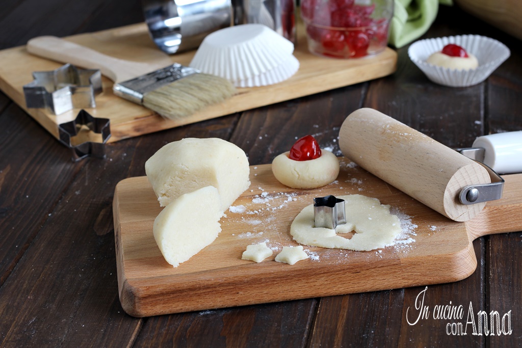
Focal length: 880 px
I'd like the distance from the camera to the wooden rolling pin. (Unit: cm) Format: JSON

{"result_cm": 51.9}

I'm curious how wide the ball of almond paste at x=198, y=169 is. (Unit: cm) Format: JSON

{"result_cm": 6.2}

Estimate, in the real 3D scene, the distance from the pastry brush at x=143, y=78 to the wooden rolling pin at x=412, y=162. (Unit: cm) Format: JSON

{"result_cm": 25.2}

